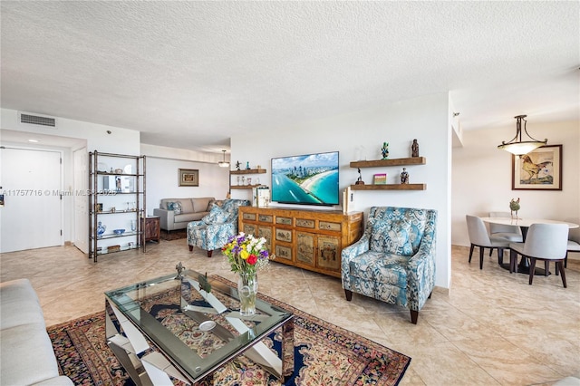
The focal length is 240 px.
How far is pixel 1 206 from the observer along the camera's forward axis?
4.52 metres

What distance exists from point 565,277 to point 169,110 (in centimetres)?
612

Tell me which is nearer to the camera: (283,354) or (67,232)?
(283,354)

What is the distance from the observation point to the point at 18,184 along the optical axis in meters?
4.71

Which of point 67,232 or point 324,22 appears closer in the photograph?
point 324,22

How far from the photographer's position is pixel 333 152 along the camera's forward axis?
3.83 metres

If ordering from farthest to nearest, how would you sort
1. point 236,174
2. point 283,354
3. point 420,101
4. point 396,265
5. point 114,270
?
point 236,174 → point 114,270 → point 420,101 → point 396,265 → point 283,354

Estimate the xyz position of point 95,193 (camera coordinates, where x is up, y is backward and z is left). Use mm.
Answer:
(-8, -4363, 3481)

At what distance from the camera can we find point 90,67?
2.35 metres

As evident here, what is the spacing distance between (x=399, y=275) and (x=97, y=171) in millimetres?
5054

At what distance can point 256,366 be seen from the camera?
1.75 metres

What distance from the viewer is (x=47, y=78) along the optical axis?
102 inches

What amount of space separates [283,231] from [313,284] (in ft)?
3.16

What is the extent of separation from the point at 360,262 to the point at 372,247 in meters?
0.54

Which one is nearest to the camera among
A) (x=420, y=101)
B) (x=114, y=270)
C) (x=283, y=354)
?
(x=283, y=354)

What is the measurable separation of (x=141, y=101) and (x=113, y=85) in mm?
489

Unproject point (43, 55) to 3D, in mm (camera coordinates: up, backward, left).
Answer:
(1204, -2137, 2165)

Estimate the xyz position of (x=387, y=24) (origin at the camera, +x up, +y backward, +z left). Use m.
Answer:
(1.20, -1.74, -0.69)

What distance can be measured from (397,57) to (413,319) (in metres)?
2.39

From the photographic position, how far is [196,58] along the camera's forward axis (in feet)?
7.18

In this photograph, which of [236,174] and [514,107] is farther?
[236,174]

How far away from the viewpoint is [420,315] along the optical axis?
2428 millimetres

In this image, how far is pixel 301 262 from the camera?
11.9ft
